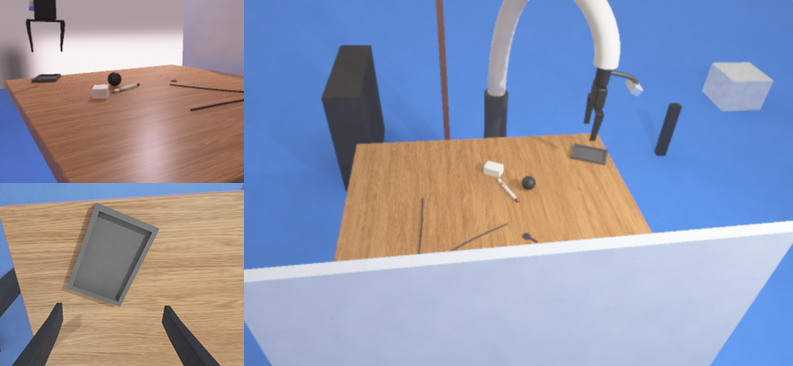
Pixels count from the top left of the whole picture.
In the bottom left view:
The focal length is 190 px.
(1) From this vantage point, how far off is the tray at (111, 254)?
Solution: 23.5 cm
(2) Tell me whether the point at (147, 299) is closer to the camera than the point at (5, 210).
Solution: No
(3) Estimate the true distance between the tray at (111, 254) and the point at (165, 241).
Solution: 6.6 cm
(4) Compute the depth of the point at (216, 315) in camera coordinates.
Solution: 28.3 cm
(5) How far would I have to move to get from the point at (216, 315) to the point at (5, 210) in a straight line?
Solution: 30.2 cm
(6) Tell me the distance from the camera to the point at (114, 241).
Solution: 22.8 cm
